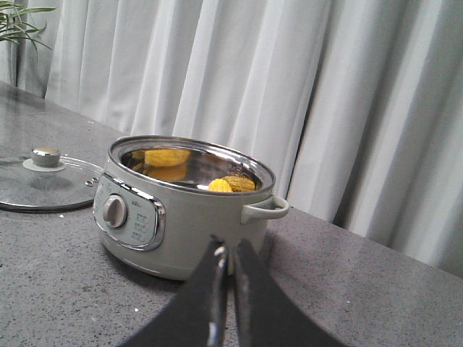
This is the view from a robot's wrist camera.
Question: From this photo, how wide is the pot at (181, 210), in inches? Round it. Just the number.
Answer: 9

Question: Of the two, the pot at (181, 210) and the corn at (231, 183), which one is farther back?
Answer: corn

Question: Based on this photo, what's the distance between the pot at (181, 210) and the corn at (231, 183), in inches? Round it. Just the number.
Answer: 7

